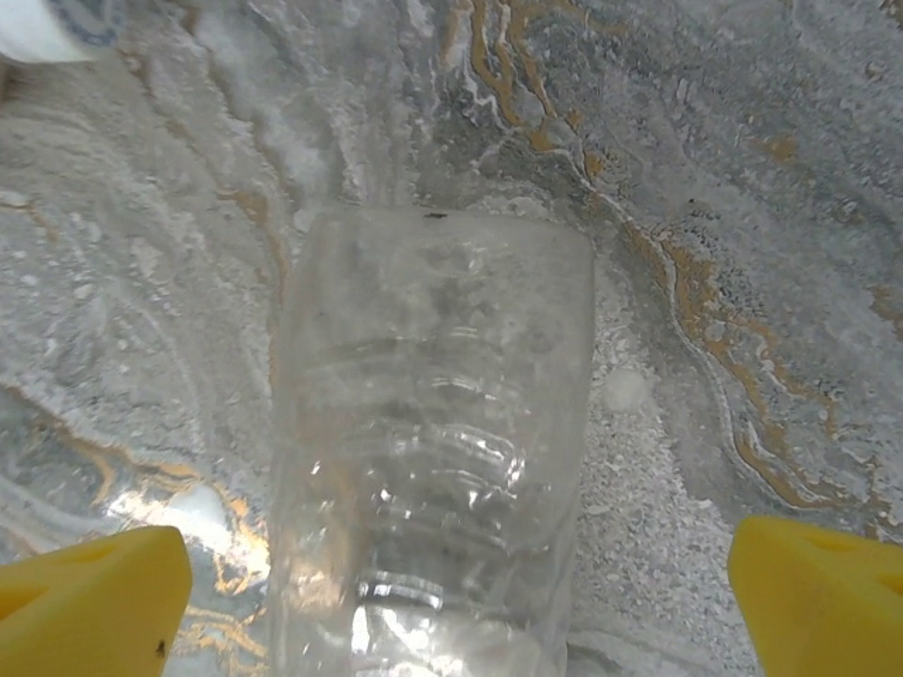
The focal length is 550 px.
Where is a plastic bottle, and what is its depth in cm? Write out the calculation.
Location: (433, 351)
Edge pixels: (277, 440), (581, 450)
Size in the image = sqrt((581 - 277)^2 + (450 - 440)^2) = 304 px
Actual size: about 8.5 cm
Depth = focal length * actual size / size in the image = 550 * 8.5 / 304 = 15.4 cm
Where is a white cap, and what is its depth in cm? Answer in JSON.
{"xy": [43, 31], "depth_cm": 10.8}
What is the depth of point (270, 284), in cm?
15.1
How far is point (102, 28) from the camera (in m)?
0.118
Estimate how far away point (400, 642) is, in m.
0.157
